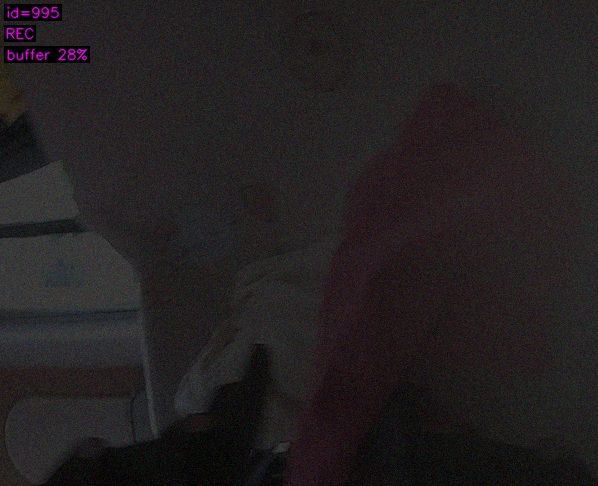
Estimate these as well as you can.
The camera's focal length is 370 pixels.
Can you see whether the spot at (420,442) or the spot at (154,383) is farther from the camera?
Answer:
the spot at (154,383)
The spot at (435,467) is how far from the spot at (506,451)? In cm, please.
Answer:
roughly 1.7 cm
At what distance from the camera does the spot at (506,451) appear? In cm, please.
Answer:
roughly 6.2 cm
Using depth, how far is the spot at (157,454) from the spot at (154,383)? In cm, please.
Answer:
roughly 56.9 cm
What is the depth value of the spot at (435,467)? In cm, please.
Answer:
roughly 6.4 cm
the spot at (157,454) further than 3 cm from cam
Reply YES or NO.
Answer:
YES
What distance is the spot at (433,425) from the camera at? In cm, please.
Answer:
roughly 7.7 cm
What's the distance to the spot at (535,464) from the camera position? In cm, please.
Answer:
roughly 5.6 cm
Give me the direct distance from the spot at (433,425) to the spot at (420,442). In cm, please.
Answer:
roughly 0.8 cm
